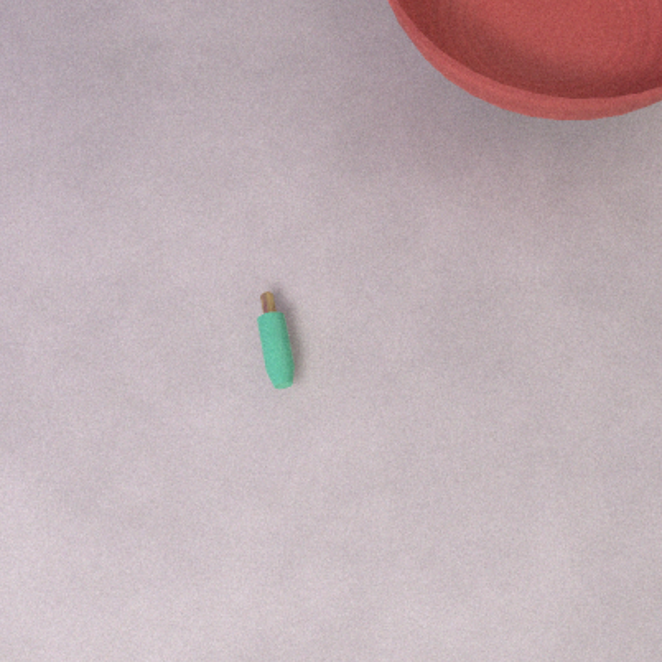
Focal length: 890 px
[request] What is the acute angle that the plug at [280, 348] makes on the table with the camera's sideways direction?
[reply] 79 degrees
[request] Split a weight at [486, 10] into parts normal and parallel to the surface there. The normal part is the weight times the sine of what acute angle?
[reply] 90 degrees
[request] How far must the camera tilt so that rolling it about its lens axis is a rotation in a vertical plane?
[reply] 68 degrees
